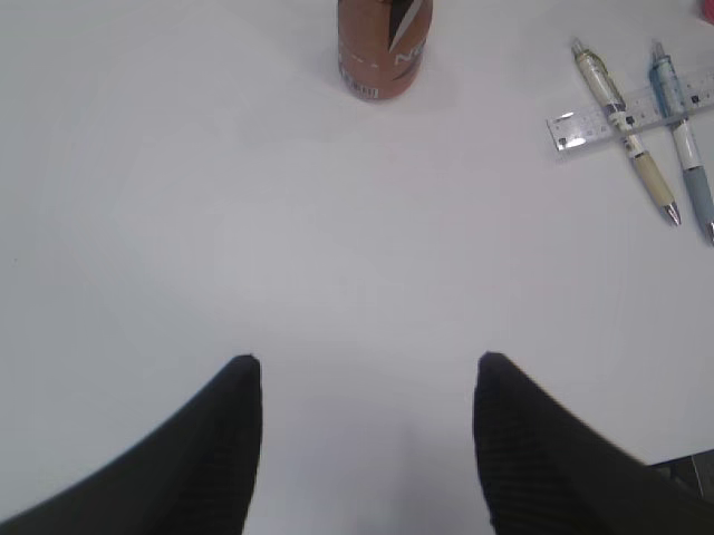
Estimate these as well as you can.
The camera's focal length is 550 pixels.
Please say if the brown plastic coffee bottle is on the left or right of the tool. right
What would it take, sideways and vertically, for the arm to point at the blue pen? 0.211 meters to the right / 0.046 meters up
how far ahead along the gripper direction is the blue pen approx. 0.308 meters
